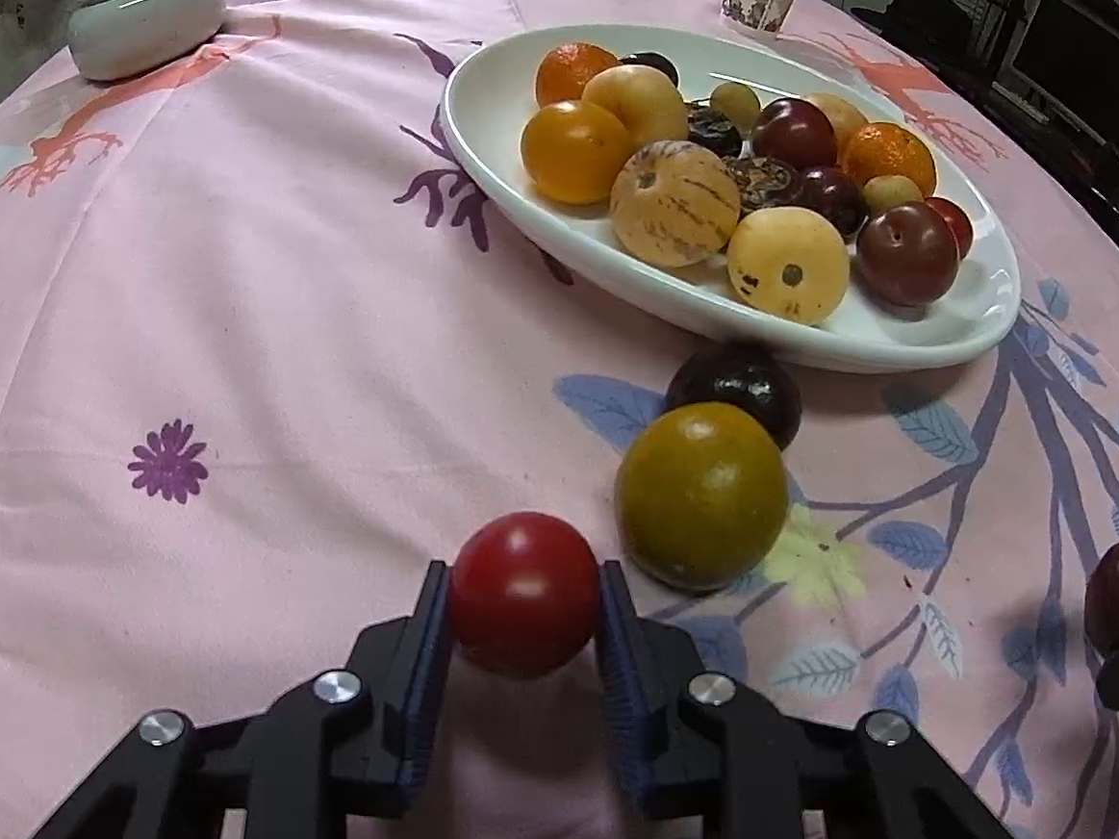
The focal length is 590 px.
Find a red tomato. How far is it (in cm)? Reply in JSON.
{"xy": [523, 605], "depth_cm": 10.1}
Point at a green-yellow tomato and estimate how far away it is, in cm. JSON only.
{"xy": [700, 496], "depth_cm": 11.2}
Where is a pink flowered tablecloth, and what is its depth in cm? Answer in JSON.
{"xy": [185, 277], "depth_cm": 18.3}
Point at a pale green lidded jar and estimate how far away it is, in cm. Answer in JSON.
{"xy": [146, 12], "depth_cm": 28.6}
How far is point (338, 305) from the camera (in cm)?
17.9
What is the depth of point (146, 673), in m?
0.11
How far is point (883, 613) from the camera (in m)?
0.13
